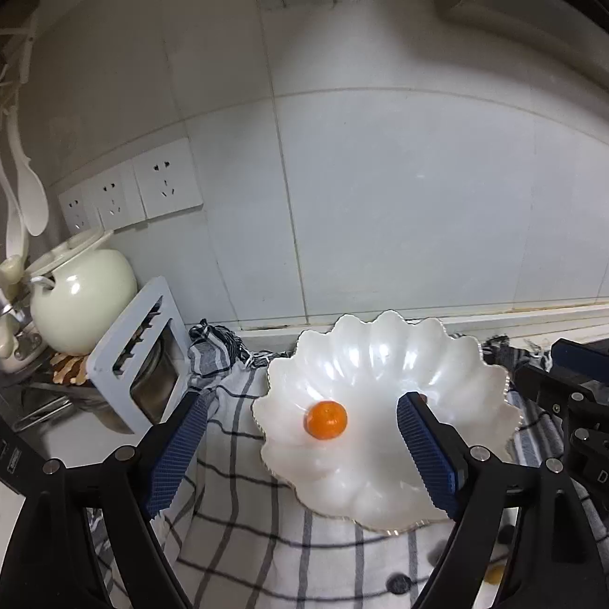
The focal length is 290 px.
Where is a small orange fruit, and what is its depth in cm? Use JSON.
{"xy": [326, 420], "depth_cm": 29.5}
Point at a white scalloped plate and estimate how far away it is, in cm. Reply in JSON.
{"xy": [375, 366], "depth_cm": 37.7}
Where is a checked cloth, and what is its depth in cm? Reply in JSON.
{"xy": [235, 516], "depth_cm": 24.6}
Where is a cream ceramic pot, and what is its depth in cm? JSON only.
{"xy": [80, 300], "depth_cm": 25.1}
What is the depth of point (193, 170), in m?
0.297
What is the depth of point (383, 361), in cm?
37.8
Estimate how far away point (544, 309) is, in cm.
37.2
